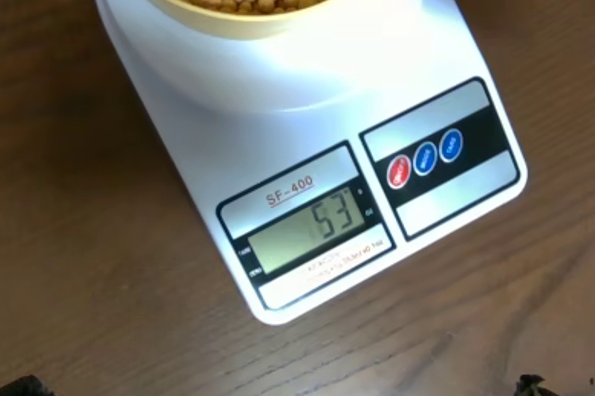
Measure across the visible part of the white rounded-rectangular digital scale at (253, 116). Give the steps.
Actual size ≈ 15.1 cm
Opposite edges: (168, 153), (456, 5)
Apparent size = √((456 − 168)² + (153 − 5)²) = 324 px
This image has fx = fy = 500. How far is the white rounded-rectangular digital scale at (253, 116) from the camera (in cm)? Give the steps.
Depth = focal length × actual size ÷ apparent size = 500 × 15.1 ÷ 324 = 23.3 cm
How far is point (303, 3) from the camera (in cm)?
19.3
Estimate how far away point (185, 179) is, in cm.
21.4
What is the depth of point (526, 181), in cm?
26.0
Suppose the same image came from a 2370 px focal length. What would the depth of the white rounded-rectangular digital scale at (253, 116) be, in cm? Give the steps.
Depth = focal length × actual size ÷ apparent size = 2370 × 15.1 ÷ 324 = 110.5 cm
